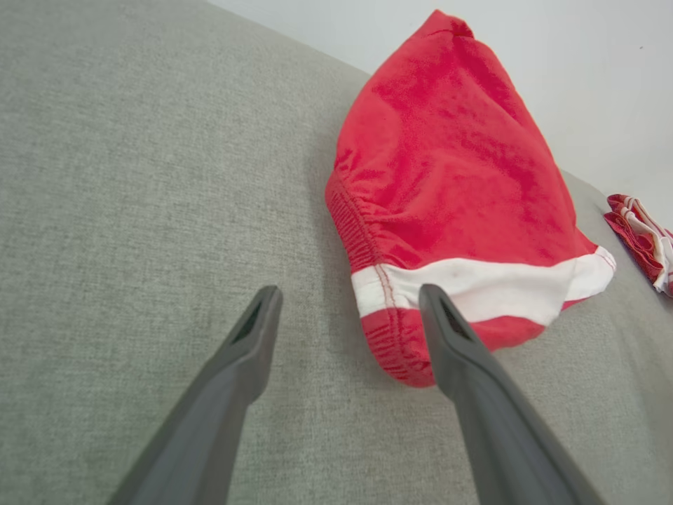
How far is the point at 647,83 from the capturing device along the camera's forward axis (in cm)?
65.8

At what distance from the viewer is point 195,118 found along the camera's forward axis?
19.1cm

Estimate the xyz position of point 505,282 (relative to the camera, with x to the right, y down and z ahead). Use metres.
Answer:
(0.075, 0.013, 0.153)

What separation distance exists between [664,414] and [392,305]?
1.014 ft

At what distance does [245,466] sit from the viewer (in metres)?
0.121

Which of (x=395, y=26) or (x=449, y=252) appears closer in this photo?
(x=449, y=252)

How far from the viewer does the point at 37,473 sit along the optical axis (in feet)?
0.312

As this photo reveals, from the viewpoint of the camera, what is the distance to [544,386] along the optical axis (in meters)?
0.211

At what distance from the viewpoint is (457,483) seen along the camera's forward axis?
15.4 cm

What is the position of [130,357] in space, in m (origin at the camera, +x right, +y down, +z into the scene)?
(-0.071, 0.036, 0.119)

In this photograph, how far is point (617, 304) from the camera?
318mm

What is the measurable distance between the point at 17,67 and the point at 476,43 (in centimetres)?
26.2

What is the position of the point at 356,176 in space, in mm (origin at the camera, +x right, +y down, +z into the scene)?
(10, -37, 168)

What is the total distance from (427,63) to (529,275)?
14.1 centimetres

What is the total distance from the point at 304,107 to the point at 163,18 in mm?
121

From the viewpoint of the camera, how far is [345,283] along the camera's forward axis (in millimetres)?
177

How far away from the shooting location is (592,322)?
27.6 centimetres

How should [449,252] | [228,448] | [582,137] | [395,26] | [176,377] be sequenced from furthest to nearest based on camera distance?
[582,137] > [395,26] > [449,252] > [176,377] > [228,448]

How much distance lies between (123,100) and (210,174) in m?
0.062

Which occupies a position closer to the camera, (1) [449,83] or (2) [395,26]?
(1) [449,83]

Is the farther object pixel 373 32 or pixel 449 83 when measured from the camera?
pixel 373 32

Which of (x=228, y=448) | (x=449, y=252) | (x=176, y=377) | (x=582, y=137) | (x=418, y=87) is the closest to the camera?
(x=228, y=448)

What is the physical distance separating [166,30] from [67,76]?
9.3 cm
